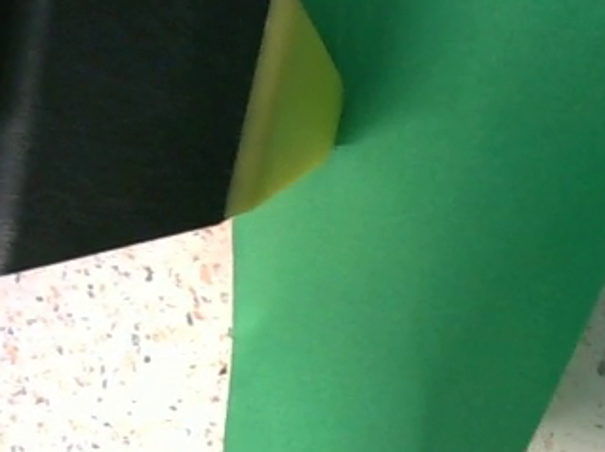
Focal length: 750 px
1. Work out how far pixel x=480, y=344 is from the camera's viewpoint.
roughly 5.1 inches
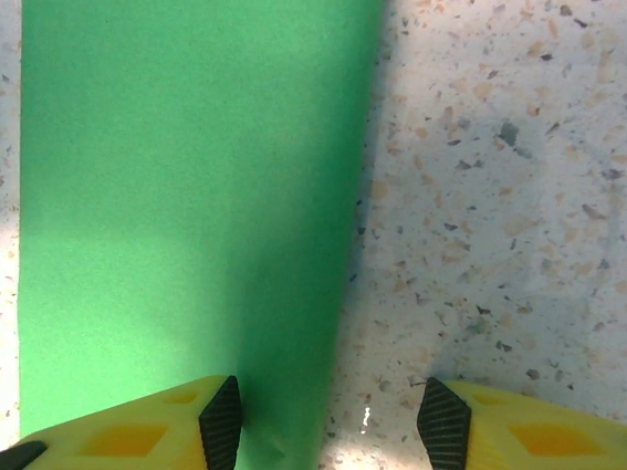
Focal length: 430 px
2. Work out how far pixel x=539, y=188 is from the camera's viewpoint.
roughly 3.1 inches
